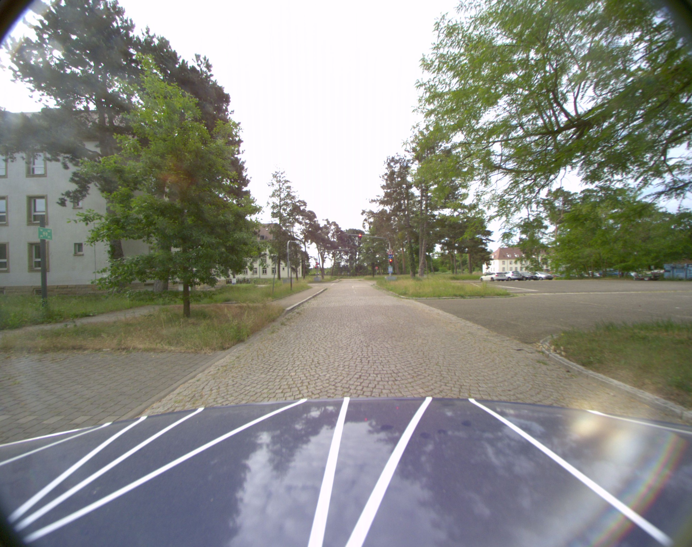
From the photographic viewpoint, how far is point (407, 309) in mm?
11500

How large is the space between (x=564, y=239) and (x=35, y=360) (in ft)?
150

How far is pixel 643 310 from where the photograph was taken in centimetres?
979

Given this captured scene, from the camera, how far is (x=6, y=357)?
512 cm

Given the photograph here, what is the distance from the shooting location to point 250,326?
6.12 metres

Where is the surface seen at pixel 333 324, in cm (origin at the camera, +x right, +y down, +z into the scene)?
(-47, 159, 795)

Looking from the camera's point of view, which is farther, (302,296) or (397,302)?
(302,296)

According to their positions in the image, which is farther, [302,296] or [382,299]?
[302,296]

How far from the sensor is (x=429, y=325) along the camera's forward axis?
7.92 meters

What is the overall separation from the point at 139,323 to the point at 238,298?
5135 mm

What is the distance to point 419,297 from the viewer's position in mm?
15447

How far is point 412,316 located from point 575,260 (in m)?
35.4

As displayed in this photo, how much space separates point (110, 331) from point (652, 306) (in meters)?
20.5

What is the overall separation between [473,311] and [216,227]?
1035cm

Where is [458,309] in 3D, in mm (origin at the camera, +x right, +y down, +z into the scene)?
(4951, 1500, 10824)

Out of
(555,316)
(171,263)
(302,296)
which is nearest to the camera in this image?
(171,263)

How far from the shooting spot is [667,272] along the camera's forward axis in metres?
25.8

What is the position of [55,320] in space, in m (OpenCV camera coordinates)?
(-10.21, 1.57, 8.52)

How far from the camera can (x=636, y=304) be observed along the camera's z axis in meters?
11.4

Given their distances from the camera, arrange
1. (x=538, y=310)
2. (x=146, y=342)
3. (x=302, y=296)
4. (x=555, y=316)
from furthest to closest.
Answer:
1. (x=302, y=296)
2. (x=538, y=310)
3. (x=555, y=316)
4. (x=146, y=342)

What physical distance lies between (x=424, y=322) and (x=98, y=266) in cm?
2309

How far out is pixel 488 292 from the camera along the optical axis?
15.6 meters

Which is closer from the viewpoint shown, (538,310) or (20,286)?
(538,310)
